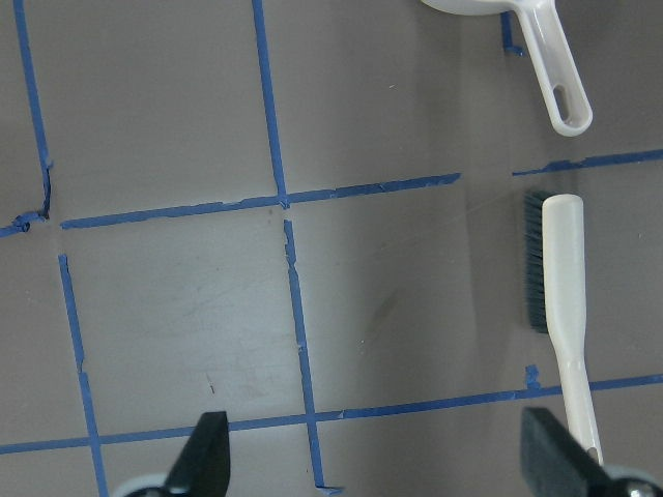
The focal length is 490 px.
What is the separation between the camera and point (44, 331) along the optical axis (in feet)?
1.718

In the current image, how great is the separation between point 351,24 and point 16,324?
0.472m

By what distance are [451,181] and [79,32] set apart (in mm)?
393

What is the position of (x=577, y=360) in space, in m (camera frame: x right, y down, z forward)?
(0.225, 0.105, 0.459)

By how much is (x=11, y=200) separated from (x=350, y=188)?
0.350 metres

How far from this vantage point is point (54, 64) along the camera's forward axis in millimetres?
475

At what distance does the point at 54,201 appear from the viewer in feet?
1.639

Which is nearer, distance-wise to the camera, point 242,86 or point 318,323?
point 242,86

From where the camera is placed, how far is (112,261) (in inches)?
20.09

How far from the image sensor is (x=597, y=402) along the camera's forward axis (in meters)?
0.529

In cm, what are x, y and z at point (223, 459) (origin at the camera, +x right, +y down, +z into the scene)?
(-3.4, 6.0, 14.0)

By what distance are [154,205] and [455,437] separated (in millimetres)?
408

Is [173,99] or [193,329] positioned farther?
[193,329]

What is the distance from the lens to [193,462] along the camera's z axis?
0.121 metres

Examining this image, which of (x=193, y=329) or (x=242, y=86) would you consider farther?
(x=193, y=329)

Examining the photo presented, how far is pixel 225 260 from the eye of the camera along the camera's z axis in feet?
1.669

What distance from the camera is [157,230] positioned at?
1.654ft

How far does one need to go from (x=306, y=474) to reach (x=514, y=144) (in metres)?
0.421

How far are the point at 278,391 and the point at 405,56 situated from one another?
37.3 centimetres

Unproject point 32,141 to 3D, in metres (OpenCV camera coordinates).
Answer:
(-0.310, -0.110, 0.488)

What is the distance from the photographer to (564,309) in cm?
45.5
